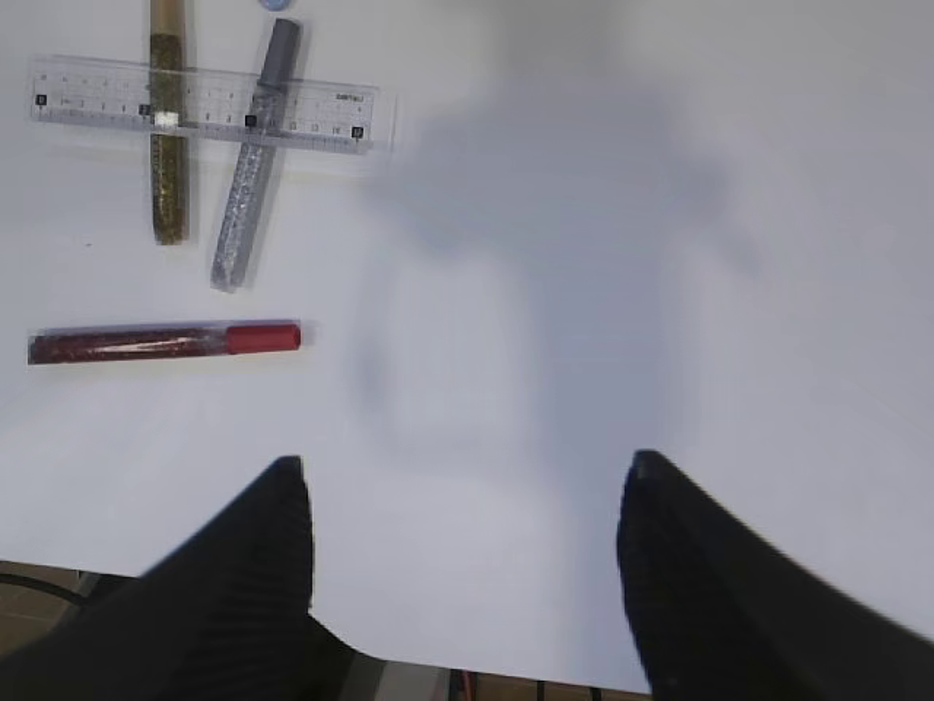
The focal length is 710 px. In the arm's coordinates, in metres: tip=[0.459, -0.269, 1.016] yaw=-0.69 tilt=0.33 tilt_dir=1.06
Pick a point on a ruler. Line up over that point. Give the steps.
Ruler: at (329, 117)
Where the gripper would land: (483, 328)
Gap right in the picture ≈ -0.073 m
Gap up in the picture ≈ 0.101 m
Picture right, in the arm's axes = (cos(yaw), sin(yaw)) = (cos(-0.69), sin(-0.69)) = (0.771, -0.637)
Picture up, in the arm's axes = (-sin(yaw), cos(yaw)) = (0.637, 0.771)
Move = gap right × picture right + gap up × picture up = -0.073 × (0.771, -0.637) + 0.101 × (0.637, 0.771) = (0.008, 0.124) m
New position = tip + move = (0.459, -0.269) + (0.008, 0.124) = (0.467, -0.145) m
Length of the move = √(0.008² + 0.124²) = 0.124 m
Already lined up (within 0.02 m)? 0.124 ≥ 0.02, so no
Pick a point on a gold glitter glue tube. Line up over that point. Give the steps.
Gold glitter glue tube: at (167, 25)
Where the gripper would land: (483, 328)
Gap right in the picture ≈ -0.149 m
Gap up in the picture ≈ 0.144 m
Picture right, in the arm's axes = (cos(yaw), sin(yaw)) = (cos(-0.69), sin(-0.69)) = (0.771, -0.637)
Picture up, in the arm's axes = (-sin(yaw), cos(yaw)) = (0.637, 0.771)
Move = gap right × picture right + gap up × picture up = -0.149 × (0.771, -0.637) + 0.144 × (0.637, 0.771) = (-0.023, 0.206) m
New position = tip + move = (0.459, -0.269) + (-0.023, 0.206) = (0.436, -0.063) m
Length of the move = √((-0.023)² + 0.206²) = 0.207 m
Already lined up (within 0.02 m)? 0.207 ≥ 0.02, so no
